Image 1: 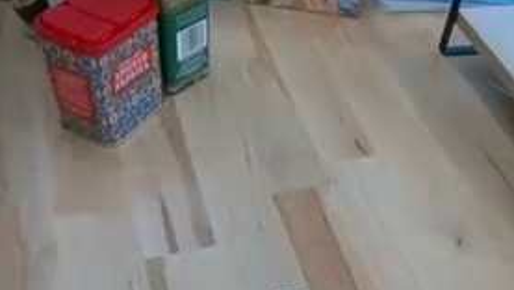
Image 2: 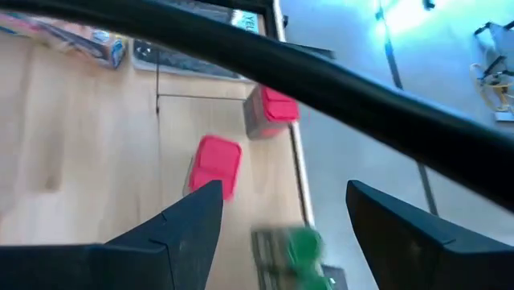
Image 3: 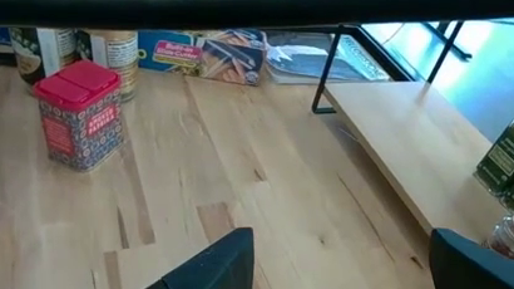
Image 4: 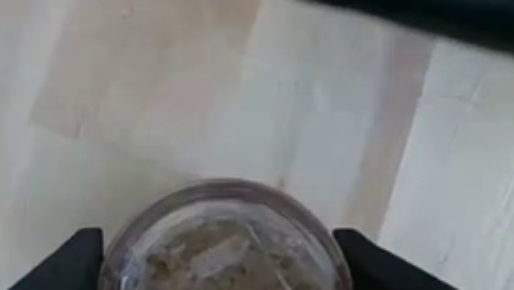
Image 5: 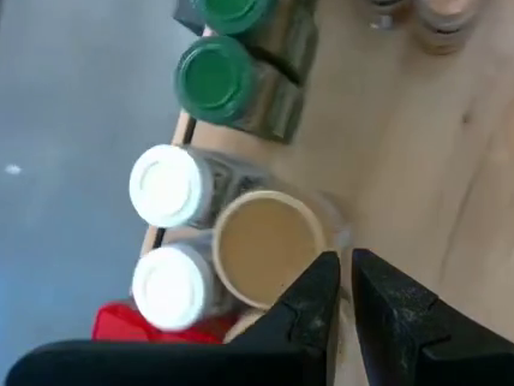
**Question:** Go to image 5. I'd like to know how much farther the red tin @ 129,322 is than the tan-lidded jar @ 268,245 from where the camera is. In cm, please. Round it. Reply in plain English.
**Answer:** Looks like 6 centimetres.

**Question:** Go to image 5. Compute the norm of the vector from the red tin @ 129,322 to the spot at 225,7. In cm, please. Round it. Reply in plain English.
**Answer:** Close to 19 centimetres.

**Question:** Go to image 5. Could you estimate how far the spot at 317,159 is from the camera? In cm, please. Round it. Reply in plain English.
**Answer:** About 28 centimetres from the camera.

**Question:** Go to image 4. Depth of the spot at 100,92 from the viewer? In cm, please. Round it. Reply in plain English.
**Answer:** 14 centimetres from the camera.

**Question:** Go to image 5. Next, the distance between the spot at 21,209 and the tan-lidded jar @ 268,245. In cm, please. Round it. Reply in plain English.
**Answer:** Close to 154 centimetres.

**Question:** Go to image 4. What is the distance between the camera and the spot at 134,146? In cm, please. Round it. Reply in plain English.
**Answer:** About 14 centimetres from the camera.

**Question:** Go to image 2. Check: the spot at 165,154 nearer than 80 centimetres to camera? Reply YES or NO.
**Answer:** YES

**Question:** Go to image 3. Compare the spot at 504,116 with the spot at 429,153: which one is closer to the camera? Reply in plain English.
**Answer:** The spot at 429,153 is nearer.

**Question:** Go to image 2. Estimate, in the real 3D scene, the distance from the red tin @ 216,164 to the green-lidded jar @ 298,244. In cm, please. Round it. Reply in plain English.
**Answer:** Somewhere around 12 centimetres.

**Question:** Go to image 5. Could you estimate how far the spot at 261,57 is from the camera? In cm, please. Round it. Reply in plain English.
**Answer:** It's 22 centimetres away.

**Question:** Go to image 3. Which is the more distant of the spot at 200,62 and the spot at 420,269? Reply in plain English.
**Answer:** The spot at 200,62 is deeper.

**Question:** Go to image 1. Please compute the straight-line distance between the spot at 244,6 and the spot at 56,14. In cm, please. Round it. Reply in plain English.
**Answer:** About 21 centimetres apart.

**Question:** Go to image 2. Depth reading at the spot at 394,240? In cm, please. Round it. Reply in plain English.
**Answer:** The depth is 7 centimetres.

